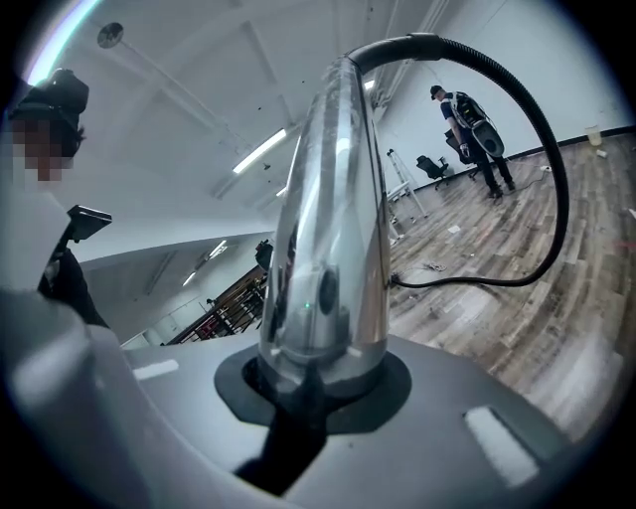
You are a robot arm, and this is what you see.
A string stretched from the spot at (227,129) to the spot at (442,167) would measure 5.23 m.
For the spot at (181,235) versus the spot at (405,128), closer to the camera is the spot at (181,235).
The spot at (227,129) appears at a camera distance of 2.23 m.
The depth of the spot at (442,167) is 3.08 m.
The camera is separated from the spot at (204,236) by 2.57 m.
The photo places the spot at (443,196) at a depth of 2.70 m.
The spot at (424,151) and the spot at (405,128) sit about 0.89 m from each other.
